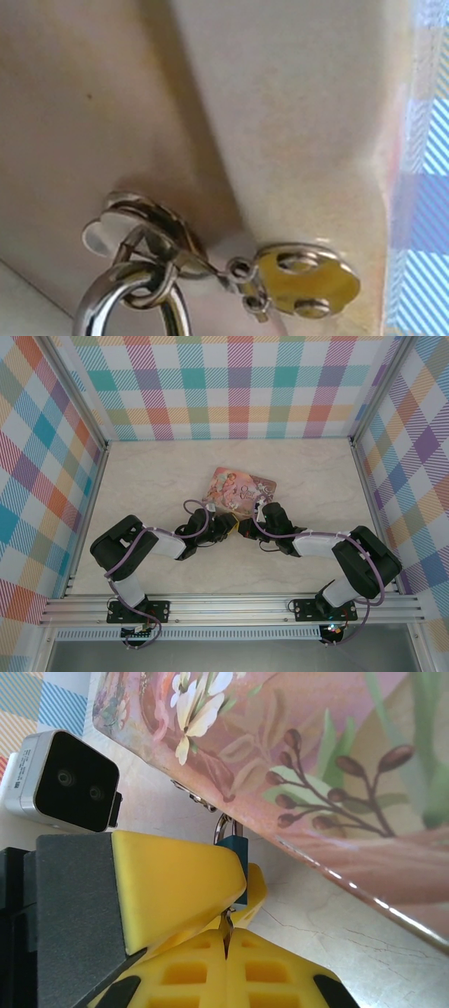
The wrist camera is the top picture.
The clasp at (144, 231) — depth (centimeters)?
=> Close to 8.3 centimeters.
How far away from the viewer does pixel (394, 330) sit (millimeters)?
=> 648 millimeters.
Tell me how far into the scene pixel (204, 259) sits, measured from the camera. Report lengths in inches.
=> Roughly 3.6 inches.
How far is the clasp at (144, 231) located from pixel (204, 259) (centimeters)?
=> My estimate is 1.3 centimeters.
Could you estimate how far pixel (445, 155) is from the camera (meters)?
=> Pixel (445, 155) sits about 0.682 meters away.
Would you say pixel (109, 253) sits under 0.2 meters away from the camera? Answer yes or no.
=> Yes
